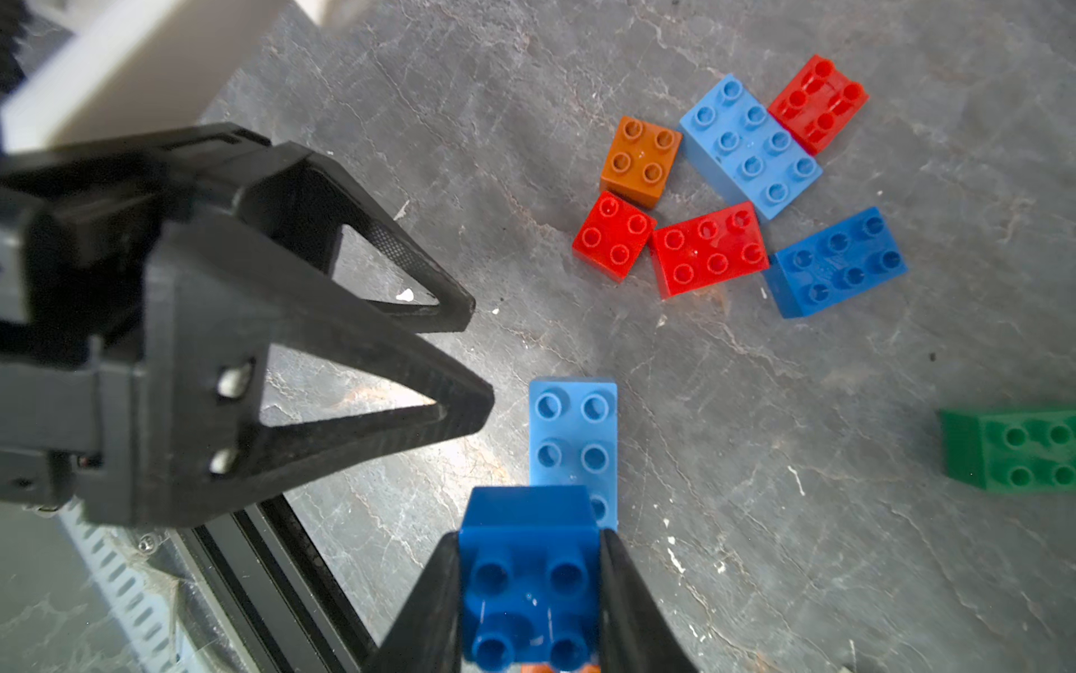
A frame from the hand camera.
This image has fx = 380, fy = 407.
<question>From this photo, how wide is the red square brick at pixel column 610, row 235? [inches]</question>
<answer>1.2 in</answer>
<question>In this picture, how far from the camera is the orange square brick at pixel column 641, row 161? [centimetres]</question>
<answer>18.9 cm</answer>
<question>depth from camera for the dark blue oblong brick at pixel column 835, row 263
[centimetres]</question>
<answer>17.7 cm</answer>
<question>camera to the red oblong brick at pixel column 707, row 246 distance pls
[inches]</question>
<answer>7.3 in</answer>
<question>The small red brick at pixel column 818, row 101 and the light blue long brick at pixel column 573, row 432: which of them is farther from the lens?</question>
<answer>the small red brick</answer>
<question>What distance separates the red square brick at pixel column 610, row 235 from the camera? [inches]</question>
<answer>7.5 in</answer>
